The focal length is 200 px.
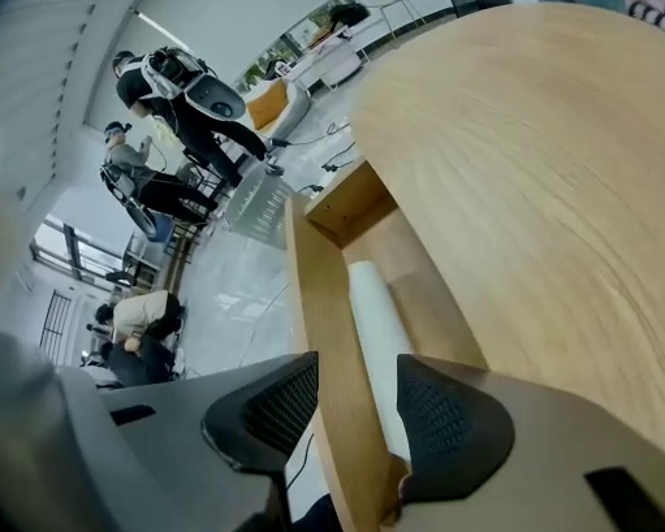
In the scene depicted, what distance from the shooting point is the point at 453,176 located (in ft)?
0.269

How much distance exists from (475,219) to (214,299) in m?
1.724

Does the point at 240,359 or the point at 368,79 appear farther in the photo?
the point at 240,359

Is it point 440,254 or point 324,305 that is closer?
point 440,254

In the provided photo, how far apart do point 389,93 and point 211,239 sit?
2.377 m

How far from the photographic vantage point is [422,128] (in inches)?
4.12

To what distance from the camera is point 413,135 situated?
10.8cm

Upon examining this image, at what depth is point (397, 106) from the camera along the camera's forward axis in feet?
0.424

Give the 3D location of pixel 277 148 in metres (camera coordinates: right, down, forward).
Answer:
(-0.551, -1.127, 1.722)

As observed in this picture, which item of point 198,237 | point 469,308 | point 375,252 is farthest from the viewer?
point 198,237

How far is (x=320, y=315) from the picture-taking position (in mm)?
182

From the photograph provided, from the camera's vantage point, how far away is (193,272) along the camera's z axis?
7.211ft

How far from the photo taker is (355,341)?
0.192 m

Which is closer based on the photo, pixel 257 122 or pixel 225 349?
pixel 225 349

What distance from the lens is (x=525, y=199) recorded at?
2.25 inches

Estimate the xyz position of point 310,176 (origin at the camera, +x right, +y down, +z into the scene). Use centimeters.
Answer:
(-13.7, -52.4, 109.0)

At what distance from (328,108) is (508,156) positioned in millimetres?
1812

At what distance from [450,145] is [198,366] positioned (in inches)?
74.53

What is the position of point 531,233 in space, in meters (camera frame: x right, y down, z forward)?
(0.076, -0.012, 0.053)

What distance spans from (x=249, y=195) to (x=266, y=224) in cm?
27.1

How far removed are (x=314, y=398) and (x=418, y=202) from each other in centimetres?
11.8

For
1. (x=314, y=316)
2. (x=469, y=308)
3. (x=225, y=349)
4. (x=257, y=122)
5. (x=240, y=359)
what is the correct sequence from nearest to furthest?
(x=469, y=308) < (x=314, y=316) < (x=240, y=359) < (x=225, y=349) < (x=257, y=122)

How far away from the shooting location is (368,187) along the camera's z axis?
0.216 metres
